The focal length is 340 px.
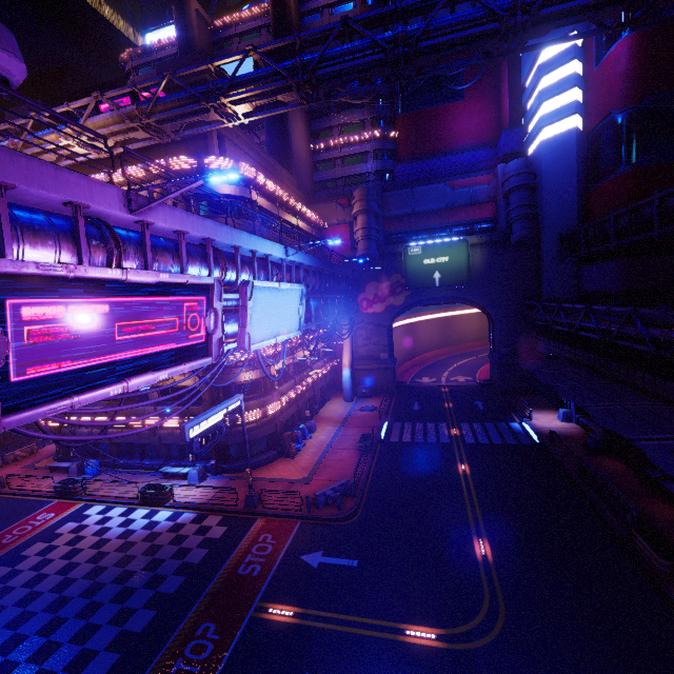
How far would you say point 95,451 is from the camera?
2947 cm

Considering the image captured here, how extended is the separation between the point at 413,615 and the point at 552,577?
638 cm

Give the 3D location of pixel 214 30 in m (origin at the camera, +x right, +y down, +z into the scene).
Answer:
(-19.61, -49.08, 53.88)

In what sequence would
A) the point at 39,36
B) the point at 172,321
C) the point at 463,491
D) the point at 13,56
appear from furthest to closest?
1. the point at 39,36
2. the point at 463,491
3. the point at 172,321
4. the point at 13,56

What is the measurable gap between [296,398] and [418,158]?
3967 cm

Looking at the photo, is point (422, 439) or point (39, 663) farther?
point (422, 439)

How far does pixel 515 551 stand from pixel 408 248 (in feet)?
106

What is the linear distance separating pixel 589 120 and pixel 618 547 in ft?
119

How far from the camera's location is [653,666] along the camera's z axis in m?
10.9

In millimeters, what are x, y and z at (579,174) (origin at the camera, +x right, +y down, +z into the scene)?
(24221, -16235, 33625)

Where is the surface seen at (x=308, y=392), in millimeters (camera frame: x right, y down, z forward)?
(-3121, 5958, 36312)

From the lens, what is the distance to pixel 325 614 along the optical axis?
13.7m

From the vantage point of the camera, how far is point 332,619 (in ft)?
44.1

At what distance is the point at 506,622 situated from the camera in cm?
1270

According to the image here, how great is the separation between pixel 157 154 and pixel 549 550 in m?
37.2

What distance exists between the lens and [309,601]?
14344 mm

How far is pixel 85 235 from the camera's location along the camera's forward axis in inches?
321

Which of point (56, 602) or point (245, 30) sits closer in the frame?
point (56, 602)

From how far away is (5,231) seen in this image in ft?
21.0

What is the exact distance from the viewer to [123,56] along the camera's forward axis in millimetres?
57906

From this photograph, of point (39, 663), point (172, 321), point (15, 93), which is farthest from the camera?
point (39, 663)

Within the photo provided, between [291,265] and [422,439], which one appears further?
[422,439]

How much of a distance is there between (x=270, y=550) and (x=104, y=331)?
49.1 ft
